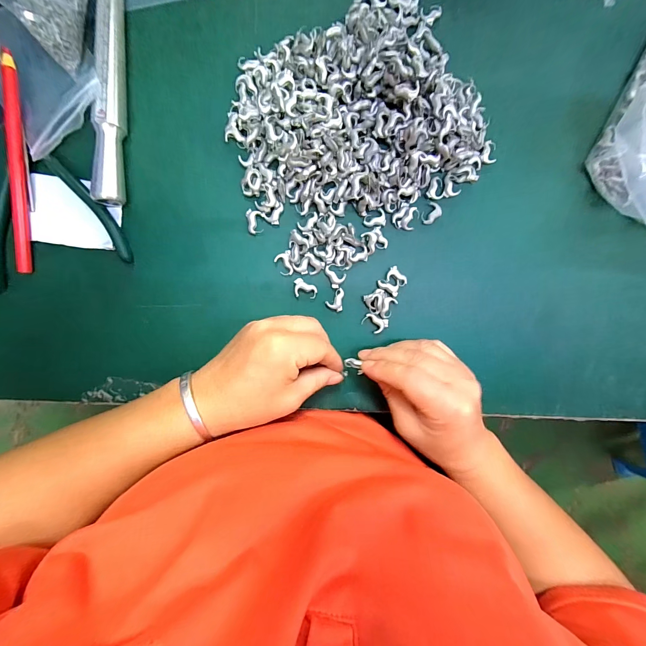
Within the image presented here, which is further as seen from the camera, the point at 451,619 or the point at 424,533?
the point at 424,533

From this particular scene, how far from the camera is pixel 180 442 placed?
0.690ft

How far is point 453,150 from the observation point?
0.904 feet

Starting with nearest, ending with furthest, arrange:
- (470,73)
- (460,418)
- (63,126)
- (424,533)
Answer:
(424,533) < (460,418) < (63,126) < (470,73)

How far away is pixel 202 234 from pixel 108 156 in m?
0.089

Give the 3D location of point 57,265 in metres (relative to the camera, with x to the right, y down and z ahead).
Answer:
(-0.229, -0.050, 0.273)

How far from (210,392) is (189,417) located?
0.020 meters

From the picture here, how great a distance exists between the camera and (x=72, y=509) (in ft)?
0.642

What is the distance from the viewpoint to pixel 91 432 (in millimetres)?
216

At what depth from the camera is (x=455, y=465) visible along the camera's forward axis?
24.7 centimetres

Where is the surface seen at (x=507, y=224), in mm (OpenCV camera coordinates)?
(174, -93, 298)

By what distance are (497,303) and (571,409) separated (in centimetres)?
13.0

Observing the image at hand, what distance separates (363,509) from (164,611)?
10.5 cm

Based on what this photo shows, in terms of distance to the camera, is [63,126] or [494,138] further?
[494,138]

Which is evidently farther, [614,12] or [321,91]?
[614,12]

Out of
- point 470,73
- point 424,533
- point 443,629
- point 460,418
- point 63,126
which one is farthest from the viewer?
point 470,73

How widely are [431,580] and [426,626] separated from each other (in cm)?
2.1

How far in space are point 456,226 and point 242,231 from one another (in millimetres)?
196

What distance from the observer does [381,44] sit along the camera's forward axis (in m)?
0.260

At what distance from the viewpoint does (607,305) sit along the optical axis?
1.030 ft

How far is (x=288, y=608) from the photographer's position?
13.3 cm

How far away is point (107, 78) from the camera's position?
24.6 cm

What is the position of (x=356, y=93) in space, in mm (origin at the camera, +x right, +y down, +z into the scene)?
(28, -195, 268)
